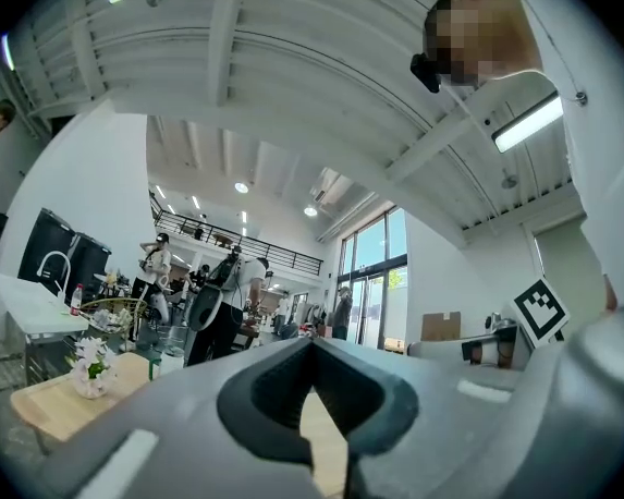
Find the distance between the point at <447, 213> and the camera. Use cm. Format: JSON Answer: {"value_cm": 200.8}
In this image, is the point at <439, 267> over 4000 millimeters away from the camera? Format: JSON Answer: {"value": false}
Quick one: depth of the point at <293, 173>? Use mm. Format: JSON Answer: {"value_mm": 6015}
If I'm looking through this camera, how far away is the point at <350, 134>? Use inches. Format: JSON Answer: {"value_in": 55.6}
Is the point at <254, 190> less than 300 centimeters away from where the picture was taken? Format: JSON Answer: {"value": false}
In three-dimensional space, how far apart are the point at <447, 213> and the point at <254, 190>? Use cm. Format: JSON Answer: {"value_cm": 717.2}
